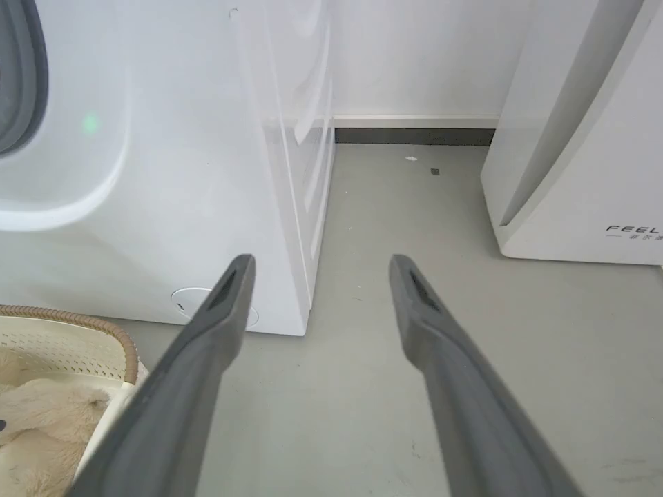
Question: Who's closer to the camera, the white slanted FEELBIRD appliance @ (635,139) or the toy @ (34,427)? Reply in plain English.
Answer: In this photo, of the white slanted FEELBIRD appliance @ (635,139) and the toy @ (34,427), the one closer to the camera is the toy.

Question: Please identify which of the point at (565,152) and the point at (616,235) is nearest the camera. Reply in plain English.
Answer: Between the point at (565,152) and the point at (616,235), the one more in the foreground is the point at (565,152).

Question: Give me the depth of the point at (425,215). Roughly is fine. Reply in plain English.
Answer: Looking through the camera, the point at (425,215) is about 66 centimetres away.

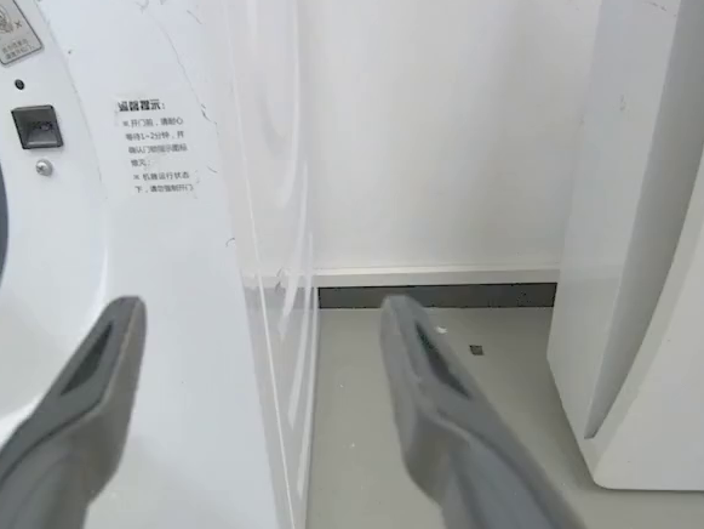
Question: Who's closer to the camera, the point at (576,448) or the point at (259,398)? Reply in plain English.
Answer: In this photo, of the point at (576,448) and the point at (259,398), the one closer to the camera is the point at (259,398).

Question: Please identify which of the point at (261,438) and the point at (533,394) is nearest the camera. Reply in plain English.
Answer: Between the point at (261,438) and the point at (533,394), the one more in the foreground is the point at (261,438).

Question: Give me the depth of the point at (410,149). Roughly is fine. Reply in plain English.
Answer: Looking through the camera, the point at (410,149) is about 81 centimetres away.

